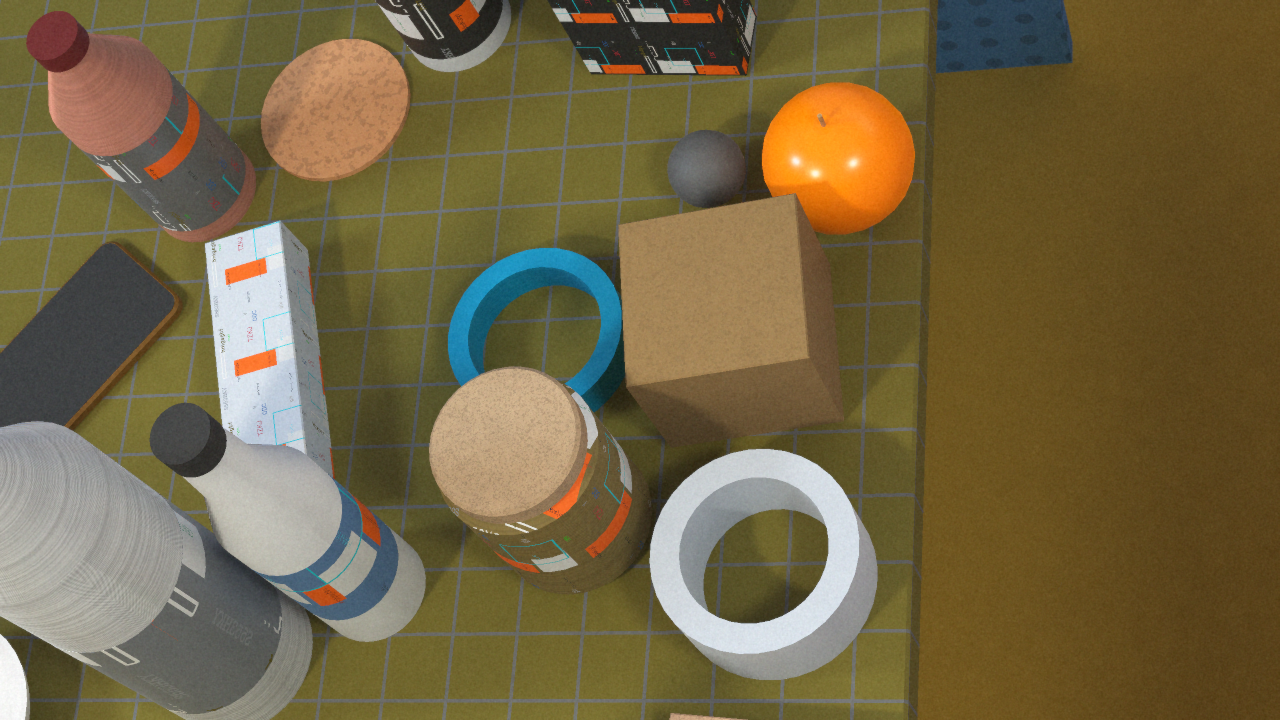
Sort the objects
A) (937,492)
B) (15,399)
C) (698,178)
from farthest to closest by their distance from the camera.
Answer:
(937,492) > (15,399) > (698,178)

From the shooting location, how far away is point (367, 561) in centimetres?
116.5

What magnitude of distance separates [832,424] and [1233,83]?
84.3 centimetres

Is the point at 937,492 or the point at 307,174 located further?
the point at 937,492

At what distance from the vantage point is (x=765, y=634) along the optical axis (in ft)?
3.67

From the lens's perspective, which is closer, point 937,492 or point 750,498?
point 750,498

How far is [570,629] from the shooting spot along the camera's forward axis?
3.941 ft

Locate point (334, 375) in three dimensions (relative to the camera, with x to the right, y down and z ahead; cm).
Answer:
(-17.3, 0.9, 130.2)

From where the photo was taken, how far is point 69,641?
1080 millimetres

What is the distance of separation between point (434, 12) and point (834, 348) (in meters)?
0.30

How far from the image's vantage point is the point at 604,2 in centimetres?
125.3

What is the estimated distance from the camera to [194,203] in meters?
1.33

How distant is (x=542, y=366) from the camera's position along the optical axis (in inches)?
49.88

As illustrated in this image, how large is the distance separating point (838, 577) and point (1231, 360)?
79.1 centimetres

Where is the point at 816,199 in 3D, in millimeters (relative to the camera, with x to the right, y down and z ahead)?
(91, -83, 1194)

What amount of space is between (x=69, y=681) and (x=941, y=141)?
0.96 meters

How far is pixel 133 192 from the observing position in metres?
1.31
